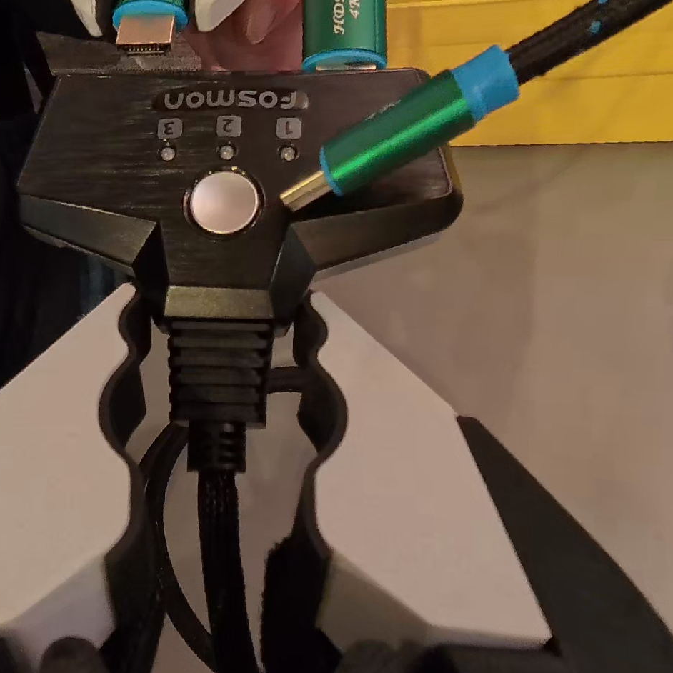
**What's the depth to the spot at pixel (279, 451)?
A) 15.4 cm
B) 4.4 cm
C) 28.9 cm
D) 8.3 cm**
C

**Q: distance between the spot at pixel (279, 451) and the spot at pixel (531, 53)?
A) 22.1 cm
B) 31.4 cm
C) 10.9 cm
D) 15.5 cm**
A

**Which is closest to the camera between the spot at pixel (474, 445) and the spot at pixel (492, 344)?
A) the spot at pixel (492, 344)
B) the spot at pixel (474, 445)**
B

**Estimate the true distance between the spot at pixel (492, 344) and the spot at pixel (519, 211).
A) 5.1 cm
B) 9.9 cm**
B

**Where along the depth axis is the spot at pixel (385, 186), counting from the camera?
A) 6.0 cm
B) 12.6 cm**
B

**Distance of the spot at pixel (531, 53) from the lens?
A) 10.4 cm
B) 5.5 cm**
A

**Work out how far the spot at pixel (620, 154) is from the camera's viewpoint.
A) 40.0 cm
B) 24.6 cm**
A

